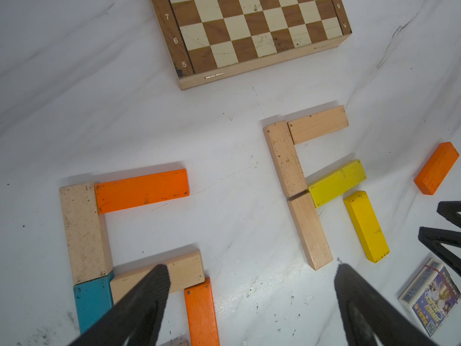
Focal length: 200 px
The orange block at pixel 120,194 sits one hundred seventy-eight millimetres from the gripper's fingertips.
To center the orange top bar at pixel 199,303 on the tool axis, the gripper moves fifty-eight millimetres left and one hundred thirty-seven millimetres down.
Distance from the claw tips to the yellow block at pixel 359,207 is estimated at two hundred thirty-three millimetres.
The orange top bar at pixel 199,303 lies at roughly two hundred seventeen millimetres from the camera.
